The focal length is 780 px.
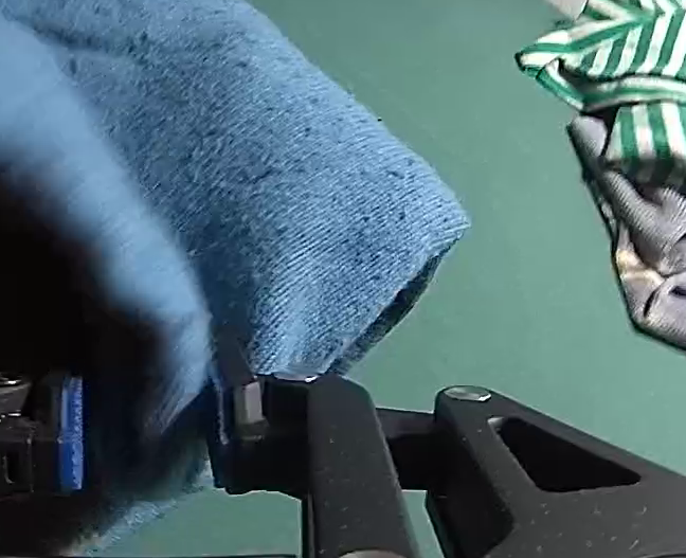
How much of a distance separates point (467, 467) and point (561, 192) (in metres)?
0.369

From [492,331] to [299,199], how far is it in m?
0.166

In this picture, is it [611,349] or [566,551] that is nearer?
[566,551]

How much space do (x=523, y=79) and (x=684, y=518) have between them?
1.558ft

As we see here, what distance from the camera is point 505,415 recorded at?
0.093 metres

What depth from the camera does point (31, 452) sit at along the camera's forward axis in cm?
8.9

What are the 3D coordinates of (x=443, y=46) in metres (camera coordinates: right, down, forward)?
(0.068, -0.147, 0.493)

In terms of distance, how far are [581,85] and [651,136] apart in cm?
10.0

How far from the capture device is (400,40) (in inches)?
18.59

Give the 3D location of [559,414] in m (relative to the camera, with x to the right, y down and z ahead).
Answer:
(0.091, 0.057, 0.315)

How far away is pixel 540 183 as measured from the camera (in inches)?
16.84

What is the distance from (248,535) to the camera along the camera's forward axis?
0.225 metres

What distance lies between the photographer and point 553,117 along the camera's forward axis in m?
0.490

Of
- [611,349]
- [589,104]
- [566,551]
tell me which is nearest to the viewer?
[566,551]

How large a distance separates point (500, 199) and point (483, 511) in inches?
13.14

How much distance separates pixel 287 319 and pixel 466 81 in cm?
33.4

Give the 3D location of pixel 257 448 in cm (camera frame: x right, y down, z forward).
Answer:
(-1.0, 2.2, 9.9)

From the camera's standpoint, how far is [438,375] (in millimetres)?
300

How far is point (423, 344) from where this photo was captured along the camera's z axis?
1.010 feet

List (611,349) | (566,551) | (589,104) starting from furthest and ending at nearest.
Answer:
(589,104)
(611,349)
(566,551)

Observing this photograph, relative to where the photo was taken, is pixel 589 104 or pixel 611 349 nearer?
pixel 611 349

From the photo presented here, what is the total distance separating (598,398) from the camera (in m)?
0.331
